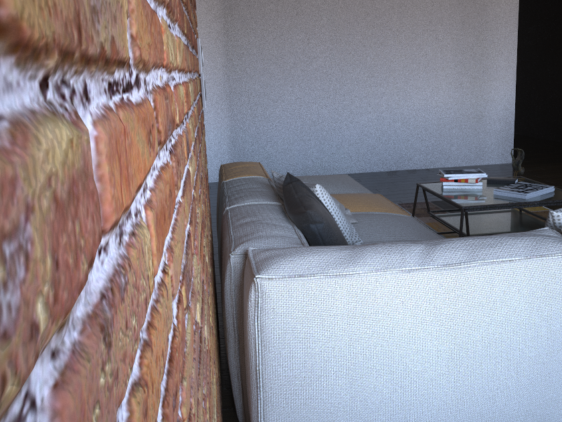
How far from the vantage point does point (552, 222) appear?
206 centimetres

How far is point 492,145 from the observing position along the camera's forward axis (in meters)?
7.08

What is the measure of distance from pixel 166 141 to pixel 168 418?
238 mm

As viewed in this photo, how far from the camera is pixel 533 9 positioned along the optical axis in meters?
9.18

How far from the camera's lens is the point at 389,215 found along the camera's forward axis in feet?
10.7

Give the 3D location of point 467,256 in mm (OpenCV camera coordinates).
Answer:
(548, 133, 1747)

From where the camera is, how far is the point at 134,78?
1.20 ft

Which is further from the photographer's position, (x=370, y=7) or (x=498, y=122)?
(x=498, y=122)

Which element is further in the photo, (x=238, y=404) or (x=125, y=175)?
(x=238, y=404)

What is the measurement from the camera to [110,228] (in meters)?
0.24

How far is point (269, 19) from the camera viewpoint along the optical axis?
6.47 metres

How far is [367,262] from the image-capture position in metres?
1.71

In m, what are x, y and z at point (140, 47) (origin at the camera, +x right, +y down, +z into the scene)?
(-0.09, -0.10, 0.37)

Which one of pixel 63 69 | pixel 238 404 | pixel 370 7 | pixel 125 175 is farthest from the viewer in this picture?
pixel 370 7

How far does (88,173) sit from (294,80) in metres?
6.61

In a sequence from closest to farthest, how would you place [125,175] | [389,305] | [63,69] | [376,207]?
[63,69]
[125,175]
[389,305]
[376,207]

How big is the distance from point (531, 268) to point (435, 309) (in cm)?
31

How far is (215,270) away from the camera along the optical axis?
3721mm

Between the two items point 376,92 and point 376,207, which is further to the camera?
point 376,92

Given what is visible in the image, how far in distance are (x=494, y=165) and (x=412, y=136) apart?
107cm

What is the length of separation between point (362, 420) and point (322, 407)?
0.41 feet

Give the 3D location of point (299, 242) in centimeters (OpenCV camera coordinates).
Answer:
(6, 11, 202)

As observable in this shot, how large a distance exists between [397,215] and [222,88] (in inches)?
148
